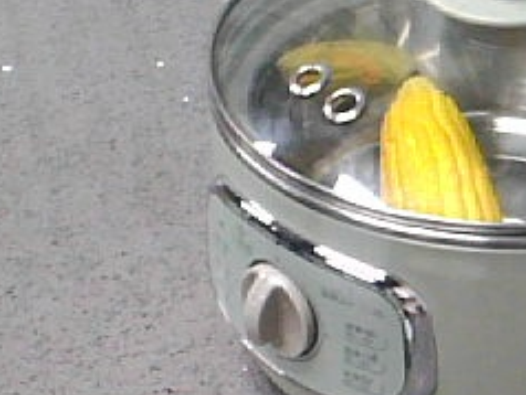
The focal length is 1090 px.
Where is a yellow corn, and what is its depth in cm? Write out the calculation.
Pixel: (434, 164)
Endpoints: (381, 148), (480, 148)
Size in pixels = 480 - 381 = 99 px
Actual size ≈ 4.4 cm
Distance = focal length * actual size / size in pixels = 1090 * 4.4 / 99 = 48.4 cm
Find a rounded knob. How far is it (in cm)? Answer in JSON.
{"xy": [277, 314], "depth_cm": 41.2}
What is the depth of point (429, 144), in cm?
47.4
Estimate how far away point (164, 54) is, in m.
0.727
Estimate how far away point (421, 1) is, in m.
0.421
